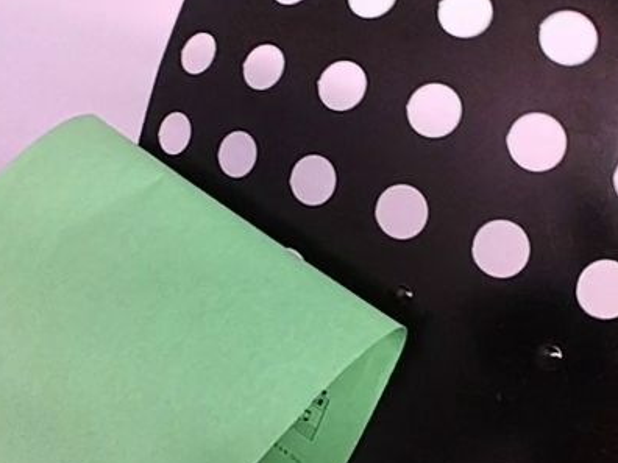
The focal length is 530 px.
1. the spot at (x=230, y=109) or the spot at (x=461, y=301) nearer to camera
the spot at (x=461, y=301)
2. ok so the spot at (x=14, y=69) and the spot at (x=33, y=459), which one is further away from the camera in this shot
the spot at (x=14, y=69)
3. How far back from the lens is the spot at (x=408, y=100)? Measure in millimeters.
207 millimetres
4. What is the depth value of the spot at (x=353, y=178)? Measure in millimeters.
220 millimetres
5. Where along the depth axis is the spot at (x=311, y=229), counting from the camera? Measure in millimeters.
231 millimetres
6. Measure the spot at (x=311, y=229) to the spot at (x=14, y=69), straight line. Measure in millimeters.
504 millimetres
